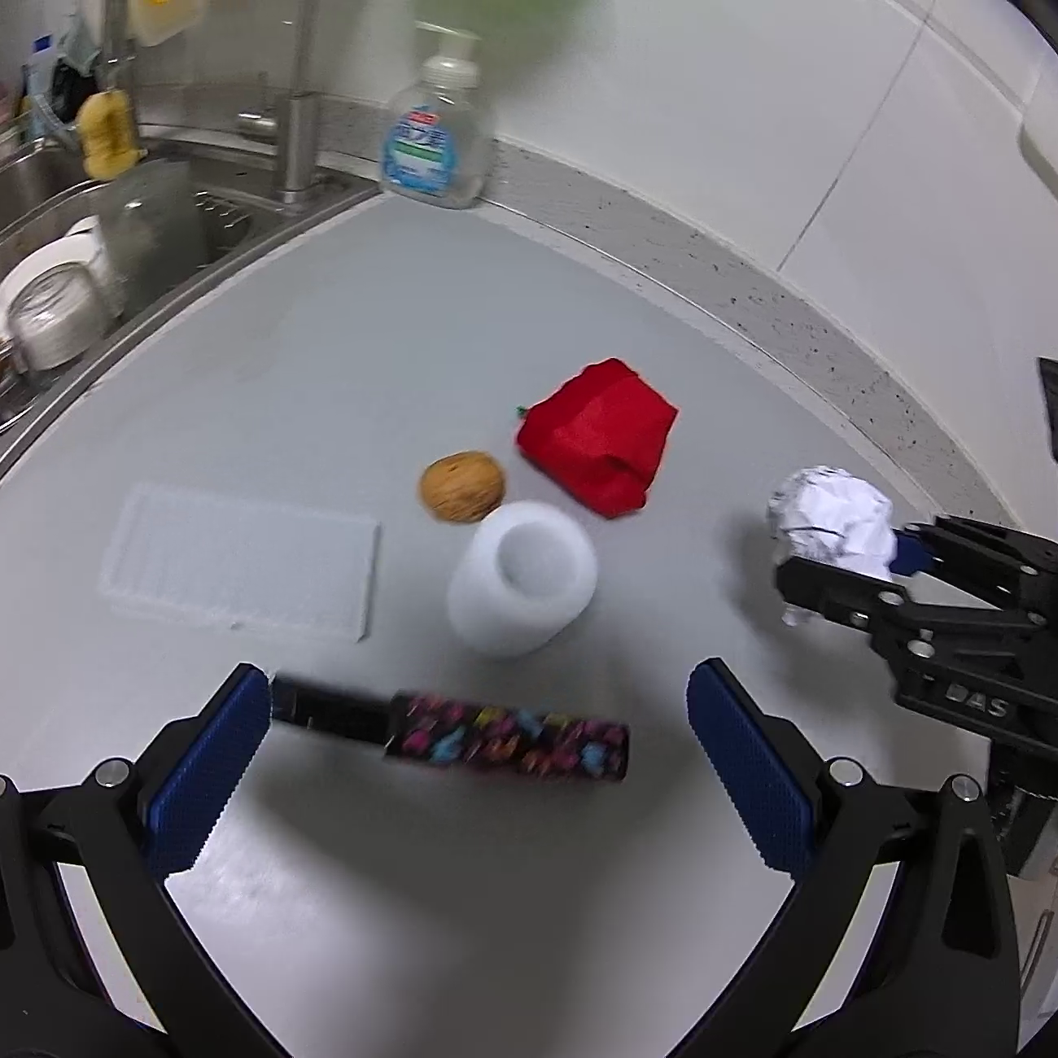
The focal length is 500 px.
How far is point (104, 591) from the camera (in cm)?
15.9
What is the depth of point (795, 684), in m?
0.21
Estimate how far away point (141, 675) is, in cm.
15.0
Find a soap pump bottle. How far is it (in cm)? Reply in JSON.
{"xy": [436, 148], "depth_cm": 29.1}
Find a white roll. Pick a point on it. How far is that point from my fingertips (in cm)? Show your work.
Where the fingertips would meet: at (473, 658), depth ≈ 13.1 cm
White roll: at (526, 574), depth ≈ 15.9 cm
Ahead = object depth - fingertip depth = 15.9 - 13.1 = 2.8 cm
Right of the fingertips ≈ 1.7 cm
Down from the fingertips ≈ -2.0 cm
Distance = √(ahead² + right² + down²) = √(2.8² + 1.7² + (-2.0)²) = 3.8 cm
